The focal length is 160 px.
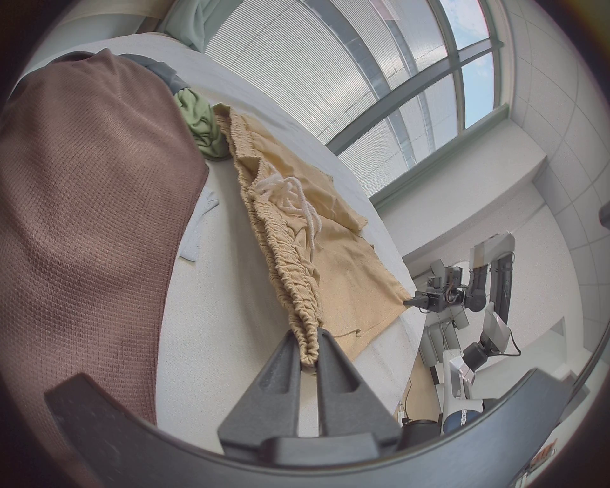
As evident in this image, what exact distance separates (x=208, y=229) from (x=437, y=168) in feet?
8.34

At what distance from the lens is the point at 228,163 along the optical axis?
215mm

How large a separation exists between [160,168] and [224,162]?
126 millimetres

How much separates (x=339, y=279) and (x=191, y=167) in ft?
0.80

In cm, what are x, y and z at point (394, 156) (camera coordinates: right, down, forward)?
(100.6, -99.1, 156.6)

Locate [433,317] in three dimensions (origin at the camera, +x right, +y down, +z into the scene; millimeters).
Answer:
(2001, 1140, 2022)

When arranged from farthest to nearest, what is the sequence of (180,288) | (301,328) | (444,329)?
(444,329)
(180,288)
(301,328)

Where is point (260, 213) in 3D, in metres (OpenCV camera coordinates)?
(-0.032, -0.023, 0.117)

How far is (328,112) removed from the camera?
1107 millimetres

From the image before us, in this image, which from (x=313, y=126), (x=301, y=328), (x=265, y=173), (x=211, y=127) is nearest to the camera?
(x=301, y=328)

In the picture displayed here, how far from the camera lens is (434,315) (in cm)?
200.8

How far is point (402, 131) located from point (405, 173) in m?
0.61

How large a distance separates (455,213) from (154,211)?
8.035 feet

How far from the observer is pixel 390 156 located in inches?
61.34

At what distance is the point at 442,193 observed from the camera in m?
1.63

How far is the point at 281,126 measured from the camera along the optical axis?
50.8cm

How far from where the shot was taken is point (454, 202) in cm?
154.7

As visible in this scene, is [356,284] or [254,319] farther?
[356,284]

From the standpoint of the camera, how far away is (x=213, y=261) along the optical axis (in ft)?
0.44

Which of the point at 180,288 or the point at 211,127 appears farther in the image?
the point at 211,127

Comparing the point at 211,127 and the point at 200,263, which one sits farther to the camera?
the point at 211,127

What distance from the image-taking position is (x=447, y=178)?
158.8 centimetres

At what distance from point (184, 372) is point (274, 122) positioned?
62.8cm
